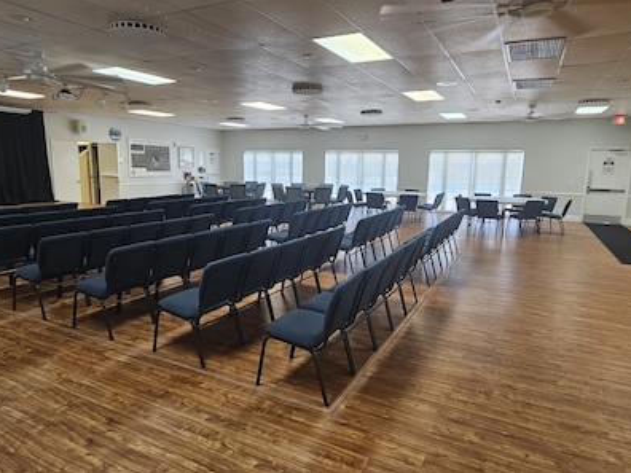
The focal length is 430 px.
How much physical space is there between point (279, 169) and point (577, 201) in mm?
10493

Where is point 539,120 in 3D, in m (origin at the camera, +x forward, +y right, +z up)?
(13.16, 6.63, 3.46)

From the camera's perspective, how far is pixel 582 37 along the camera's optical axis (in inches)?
193

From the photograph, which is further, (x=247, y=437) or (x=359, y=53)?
(x=359, y=53)

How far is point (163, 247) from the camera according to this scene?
4092mm

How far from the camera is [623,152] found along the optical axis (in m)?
12.6

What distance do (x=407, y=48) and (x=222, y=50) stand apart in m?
2.30

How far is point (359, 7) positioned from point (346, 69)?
2.51 metres

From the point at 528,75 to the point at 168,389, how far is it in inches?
269

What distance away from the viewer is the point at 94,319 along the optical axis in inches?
164

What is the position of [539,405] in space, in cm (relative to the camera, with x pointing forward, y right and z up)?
(292, 147, -112)

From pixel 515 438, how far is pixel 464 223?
9.97 metres

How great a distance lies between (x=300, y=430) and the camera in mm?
2541

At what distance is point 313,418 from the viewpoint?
2.68 meters

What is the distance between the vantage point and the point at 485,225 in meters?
12.0

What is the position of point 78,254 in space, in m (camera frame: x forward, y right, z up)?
(4.41, -2.48, -0.18)

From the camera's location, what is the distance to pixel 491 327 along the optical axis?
14.2 ft

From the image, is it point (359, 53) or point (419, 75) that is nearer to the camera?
point (359, 53)

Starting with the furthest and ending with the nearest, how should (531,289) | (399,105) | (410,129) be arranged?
(410,129), (399,105), (531,289)

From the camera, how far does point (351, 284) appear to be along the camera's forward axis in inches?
115

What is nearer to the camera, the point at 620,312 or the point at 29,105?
the point at 620,312

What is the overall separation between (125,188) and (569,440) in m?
14.1

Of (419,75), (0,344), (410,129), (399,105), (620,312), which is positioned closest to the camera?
(0,344)
